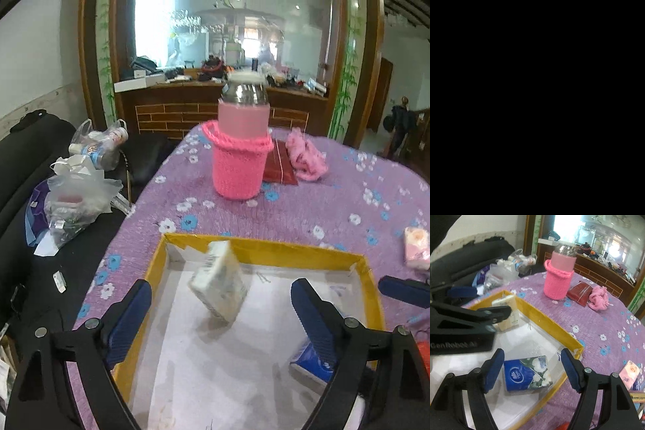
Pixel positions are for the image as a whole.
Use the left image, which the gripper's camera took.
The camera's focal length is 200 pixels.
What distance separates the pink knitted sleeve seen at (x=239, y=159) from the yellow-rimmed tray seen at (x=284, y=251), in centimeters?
Around 12.6 cm.

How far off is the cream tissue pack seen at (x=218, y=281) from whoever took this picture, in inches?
Looks like 5.8 in.

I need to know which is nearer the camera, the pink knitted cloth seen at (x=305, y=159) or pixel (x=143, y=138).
The pink knitted cloth seen at (x=305, y=159), by the look of it.

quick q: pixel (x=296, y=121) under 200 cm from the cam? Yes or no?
yes

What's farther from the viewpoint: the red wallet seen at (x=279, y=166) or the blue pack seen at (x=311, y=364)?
I'd go with the red wallet.

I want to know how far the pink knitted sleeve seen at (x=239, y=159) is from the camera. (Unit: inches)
Roughly 9.9 in from the viewpoint.

